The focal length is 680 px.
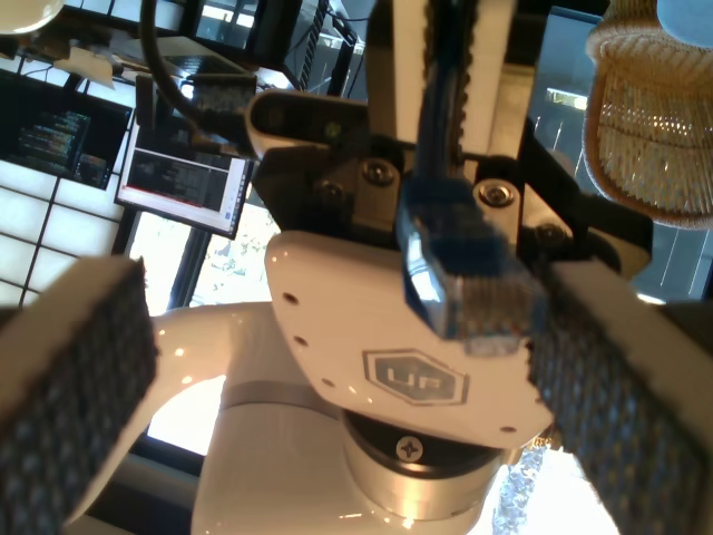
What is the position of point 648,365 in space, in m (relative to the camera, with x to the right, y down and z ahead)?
(0.037, 0.012, 0.086)

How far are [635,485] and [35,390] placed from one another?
0.240ft

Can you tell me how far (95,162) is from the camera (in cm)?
216.8

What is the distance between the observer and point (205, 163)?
2.14 m

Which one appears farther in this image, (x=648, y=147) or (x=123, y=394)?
(x=648, y=147)

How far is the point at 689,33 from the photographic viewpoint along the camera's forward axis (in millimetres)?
1409

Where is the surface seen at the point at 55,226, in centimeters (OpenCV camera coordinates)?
(-101.2, -15.1, 231.5)

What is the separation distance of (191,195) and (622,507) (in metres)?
2.15

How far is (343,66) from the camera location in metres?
2.15

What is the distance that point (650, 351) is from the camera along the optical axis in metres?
0.09

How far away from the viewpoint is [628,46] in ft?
6.12

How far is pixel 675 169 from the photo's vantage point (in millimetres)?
2044

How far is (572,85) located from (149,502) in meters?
2.57

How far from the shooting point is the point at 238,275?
2.76 metres

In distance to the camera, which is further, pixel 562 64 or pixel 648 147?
pixel 562 64

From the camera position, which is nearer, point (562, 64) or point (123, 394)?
point (123, 394)

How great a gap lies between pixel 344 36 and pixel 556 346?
1990mm
